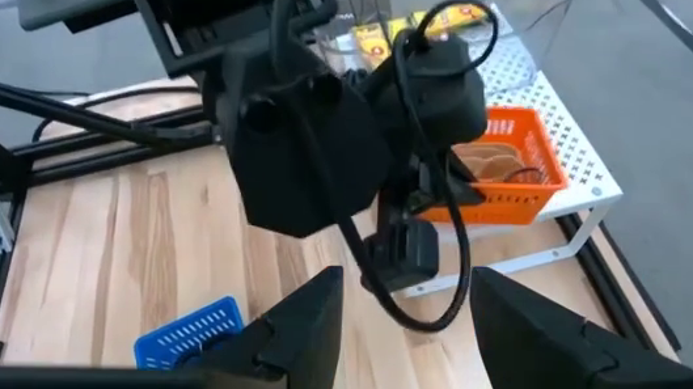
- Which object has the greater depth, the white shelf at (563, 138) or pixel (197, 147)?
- pixel (197, 147)
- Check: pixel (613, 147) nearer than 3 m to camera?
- yes
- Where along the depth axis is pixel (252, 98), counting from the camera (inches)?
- 6.0 in
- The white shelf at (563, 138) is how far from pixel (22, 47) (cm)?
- 284.9 cm
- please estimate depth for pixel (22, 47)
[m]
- 2.380 m
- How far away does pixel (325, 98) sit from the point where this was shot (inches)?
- 6.4 in
